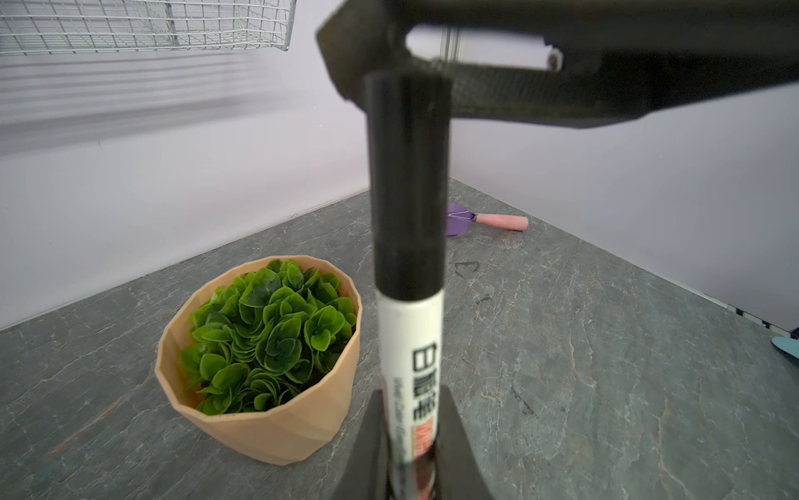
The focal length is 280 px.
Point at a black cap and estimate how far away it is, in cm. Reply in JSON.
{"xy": [409, 271], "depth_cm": 5.0}
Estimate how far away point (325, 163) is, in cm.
55.9
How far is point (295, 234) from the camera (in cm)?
48.8
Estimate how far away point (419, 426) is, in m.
0.064
